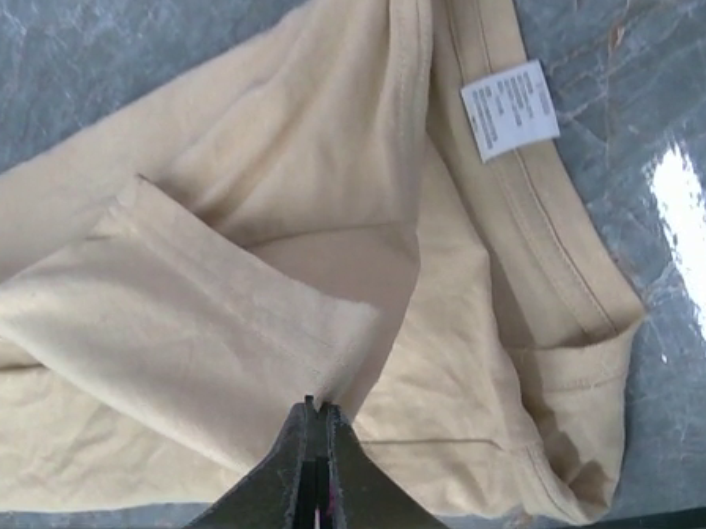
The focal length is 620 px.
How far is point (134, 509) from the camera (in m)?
0.393
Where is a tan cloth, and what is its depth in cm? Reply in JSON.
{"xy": [96, 332], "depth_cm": 25.6}
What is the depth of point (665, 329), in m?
0.239
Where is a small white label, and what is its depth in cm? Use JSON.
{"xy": [509, 107], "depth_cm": 23.0}
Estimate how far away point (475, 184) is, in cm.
24.6
